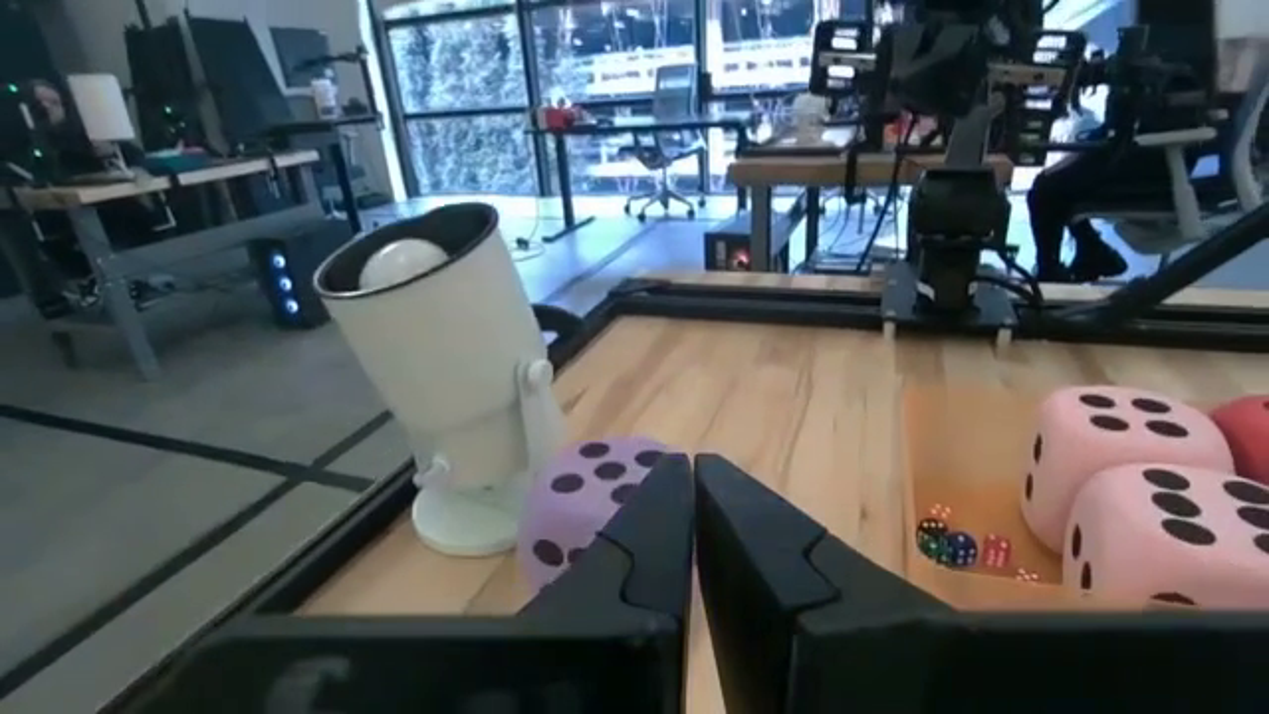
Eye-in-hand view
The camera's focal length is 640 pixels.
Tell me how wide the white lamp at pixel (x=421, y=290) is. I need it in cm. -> That'd be about 9.3 centimetres.
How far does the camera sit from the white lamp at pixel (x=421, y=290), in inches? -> Close to 12.7 inches.
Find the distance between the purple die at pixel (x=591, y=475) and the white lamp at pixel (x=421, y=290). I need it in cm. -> I'd say 12.7 centimetres.
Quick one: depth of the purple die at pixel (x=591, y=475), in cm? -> Depth: 33.1 centimetres.
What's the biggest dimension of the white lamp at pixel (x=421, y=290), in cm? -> It's 20.8 centimetres long.
